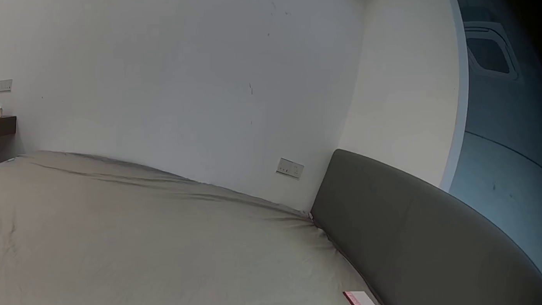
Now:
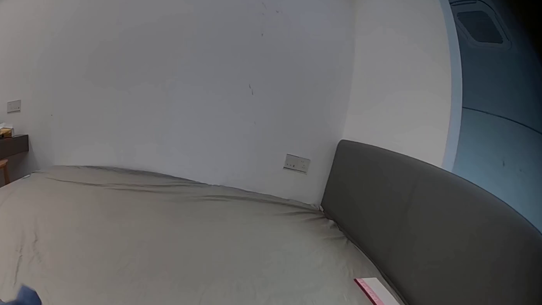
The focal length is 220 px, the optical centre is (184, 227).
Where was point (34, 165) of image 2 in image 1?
[20, 148]
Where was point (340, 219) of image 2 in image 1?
[330, 228]
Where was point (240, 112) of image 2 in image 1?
[238, 111]
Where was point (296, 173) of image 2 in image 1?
[288, 178]
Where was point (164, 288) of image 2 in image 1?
[148, 293]
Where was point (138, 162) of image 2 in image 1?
[127, 153]
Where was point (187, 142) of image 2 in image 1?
[179, 137]
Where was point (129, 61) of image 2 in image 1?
[128, 47]
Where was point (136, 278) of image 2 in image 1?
[118, 280]
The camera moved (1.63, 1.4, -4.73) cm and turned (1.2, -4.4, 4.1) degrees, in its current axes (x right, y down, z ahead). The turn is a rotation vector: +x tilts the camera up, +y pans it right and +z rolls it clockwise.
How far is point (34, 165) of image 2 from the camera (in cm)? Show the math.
Match in image 1: (20, 148)
Lens distortion: too large to triangulate
Depth by eye ≈ 150.1 cm
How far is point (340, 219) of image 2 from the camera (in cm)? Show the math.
Match in image 1: (330, 228)
Lens distortion: too large to triangulate
Depth by eye ≈ 107.5 cm
